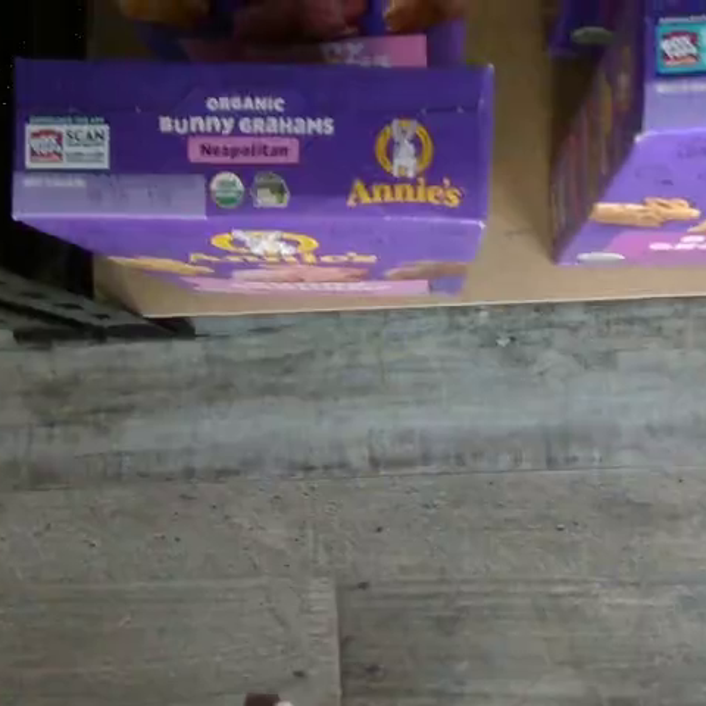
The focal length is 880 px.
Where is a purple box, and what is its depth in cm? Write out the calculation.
Position in the image: (224, 177)
Edge pixels: (15, 174), (487, 182)
Size in pixels = √((487 − 15)² + (182 − 174)²) = 472 px
Physical size ≈ 13.5 cm
Depth = focal length × physical size / size in pixels = 880 × 13.5 / 472 = 25.2 cm
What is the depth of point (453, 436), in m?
0.508
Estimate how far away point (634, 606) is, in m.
0.489
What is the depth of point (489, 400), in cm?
50.8
